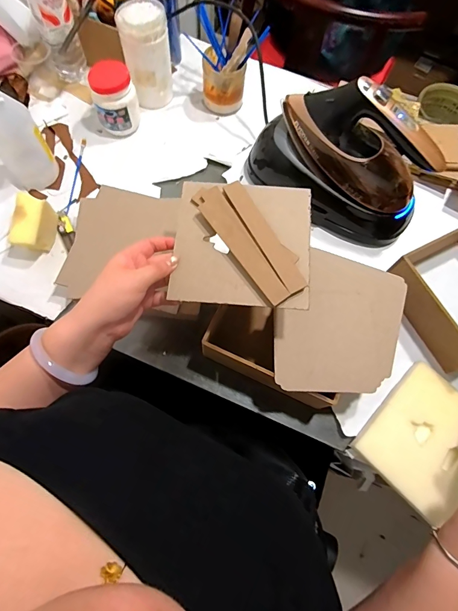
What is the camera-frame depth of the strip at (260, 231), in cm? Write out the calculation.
Edges: (232, 183), (302, 290)
Actual size across the line of sight ≈ 15.9 cm
Size in pixels = √((302 - 232)² + (290 - 183)²) = 128 px
Focal length ≈ 350 px
Depth = focal length · actual size / size in pixels = 350 · 15.9 / 128 = 43.5 cm
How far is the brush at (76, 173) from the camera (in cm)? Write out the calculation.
Edges: (85, 139), (65, 215)
Actual size across the line of sight ≈ 14.5 cm
Size in pixels = √((85 - 65)² + (215 - 139)²) = 79 px
Depth = focal length · actual size / size in pixels = 350 · 14.5 / 79 = 64.2 cm
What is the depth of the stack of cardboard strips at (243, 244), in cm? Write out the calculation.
Edges: (212, 187), (294, 295)
Actual size across the line of sight ≈ 16.9 cm
Size in pixels = √((294 - 212)² + (295 - 187)²) = 136 px
Depth = focal length · actual size / size in pixels = 350 · 16.9 / 136 = 43.5 cm
